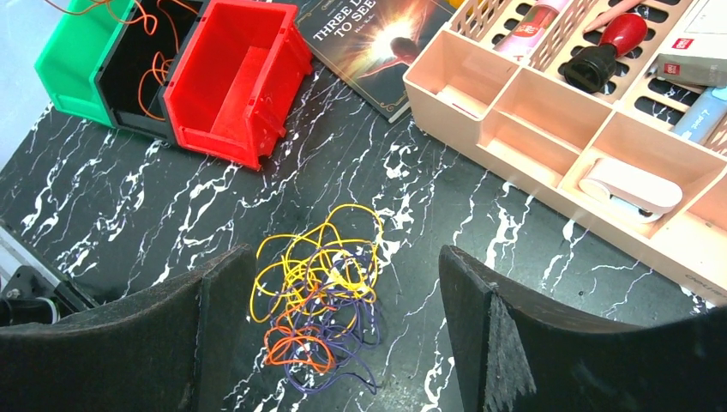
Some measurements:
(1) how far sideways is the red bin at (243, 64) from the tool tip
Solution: Close to 5.9 inches left.
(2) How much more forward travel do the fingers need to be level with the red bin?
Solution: 15.4 inches ahead.
